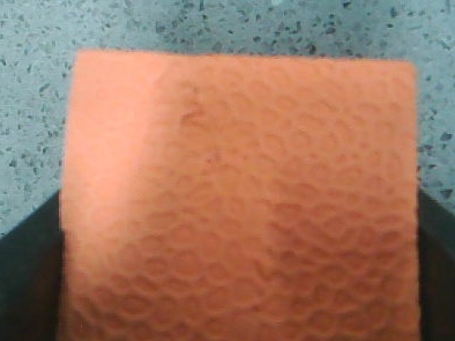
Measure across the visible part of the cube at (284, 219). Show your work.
Physical span ~ 5.6 cm
Edges: (60, 219), (417, 219)
Apparent span = 417 - 60 = 357 px
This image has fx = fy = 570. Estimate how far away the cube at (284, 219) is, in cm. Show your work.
Distance from the camera = focal length * physical span / apparent span = 570 * 5.6 / 357 = 8.9 cm
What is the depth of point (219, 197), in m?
0.089
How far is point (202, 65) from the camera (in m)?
0.095
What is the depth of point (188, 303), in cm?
8.5
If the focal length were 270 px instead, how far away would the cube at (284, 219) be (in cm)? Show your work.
Distance from the camera = focal length * physical span / apparent span = 270 * 5.6 / 357 = 4.2 cm
